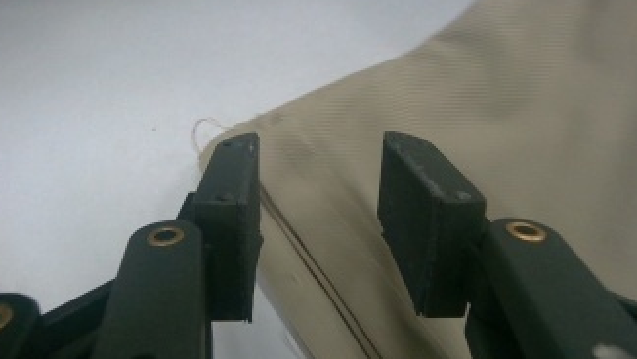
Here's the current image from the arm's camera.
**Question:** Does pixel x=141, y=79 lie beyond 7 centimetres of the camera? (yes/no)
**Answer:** Yes.

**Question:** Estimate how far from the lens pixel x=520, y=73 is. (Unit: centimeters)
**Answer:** About 15.0 centimetres.

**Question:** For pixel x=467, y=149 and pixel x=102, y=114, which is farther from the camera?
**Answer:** Pixel x=102, y=114.

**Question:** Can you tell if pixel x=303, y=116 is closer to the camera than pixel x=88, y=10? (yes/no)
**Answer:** Yes.

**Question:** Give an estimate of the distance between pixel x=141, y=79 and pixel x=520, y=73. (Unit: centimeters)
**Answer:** About 14.1 centimetres.

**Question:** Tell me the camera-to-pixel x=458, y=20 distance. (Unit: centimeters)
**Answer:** About 16.2 centimetres.

